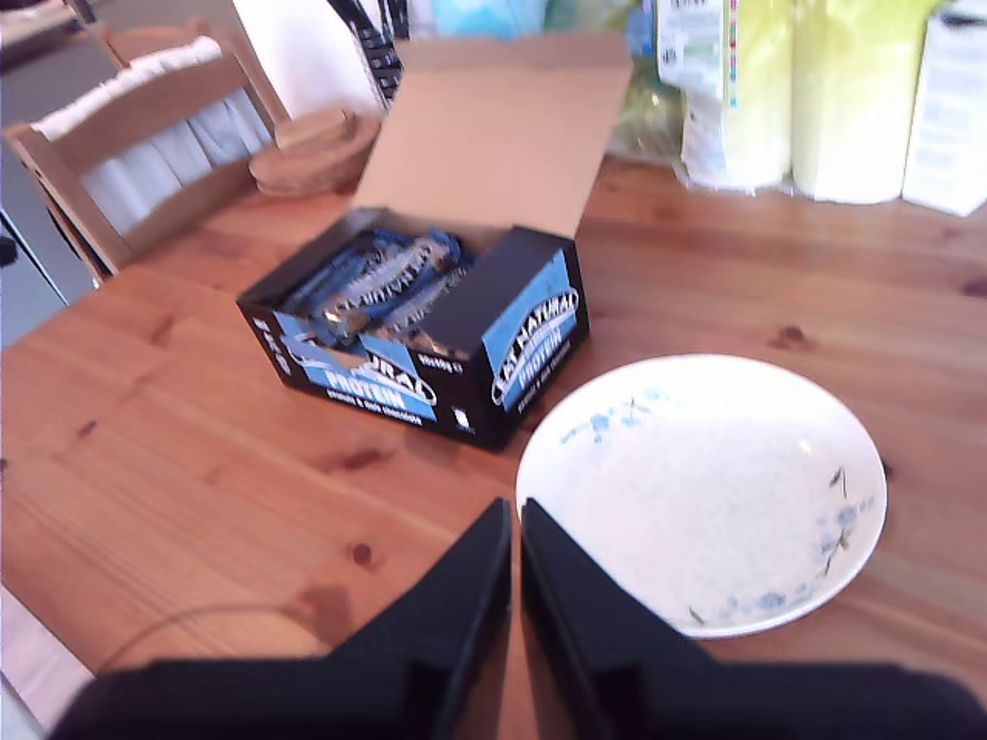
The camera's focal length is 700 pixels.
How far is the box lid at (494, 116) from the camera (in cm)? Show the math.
Physical size ≈ 15.3 cm
Opposite edges: (481, 225), (504, 42)
Apparent size = √((504 - 481)² + (225 - 42)²) = 184 px
Depth = focal length × physical size / apparent size = 700 × 15.3 / 184 = 58.2 cm
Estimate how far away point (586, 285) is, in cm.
61.0
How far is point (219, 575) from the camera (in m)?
0.460
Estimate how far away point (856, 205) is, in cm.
60.4
